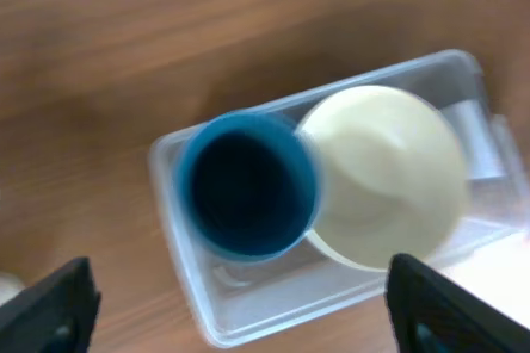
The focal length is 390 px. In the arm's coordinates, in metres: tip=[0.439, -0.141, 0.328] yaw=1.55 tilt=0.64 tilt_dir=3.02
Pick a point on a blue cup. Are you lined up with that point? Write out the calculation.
Blue cup: pixel (257, 228)
Spot straight below the gripper: (225, 234)
Offset right in the picture ≈ 0.024 m
Offset up in the picture ≈ 0.002 m
Picture right, in the arm's axes = (cos(yaw), sin(yaw)) = (cos(1.55), sin(1.55)) = (0.021, 1.000)
Picture up, in the arm's axes = (-sin(yaw), cos(yaw)) = (-1.000, 0.021)
Move = offset right × picture right + offset up × picture up = 0.024 × (0.021, 1.000) + 0.002 × (-1.000, 0.021) = (-0.001, 0.024) m
New position = tip + move = (0.439, -0.141) + (-0.001, 0.024) = (0.438, -0.117) m
Length of the move = √((-0.001)² + 0.024²) = 0.024 m
Lined up (within 0.02 m)? 0.024 ≥ 0.02, so no
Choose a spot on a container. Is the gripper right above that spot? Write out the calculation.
Container: pixel (251, 299)
Spot straight below the gripper: (225, 234)
Offset right in the picture ≈ 0.034 m
Offset up in the picture ≈ -0.080 m
Picture right, in the arm's axes = (cos(yaw), sin(yaw)) = (cos(1.55), sin(1.55)) = (0.021, 1.000)
Picture up, in the arm's axes = (-sin(yaw), cos(yaw)) = (-1.000, 0.021)
Move = offset right × picture right + offset up × picture up = 0.034 × (0.021, 1.000) + (-0.080) × (-1.000, 0.021) = (0.081, 0.032) m
New position = tip + move = (0.439, -0.141) + (0.081, 0.032) = (0.520, -0.109) m
Length of the move = √(0.081² + 0.032²) = 0.087 m
Lined up (within 0.02 m)? 0.087 ≥ 0.02, so no
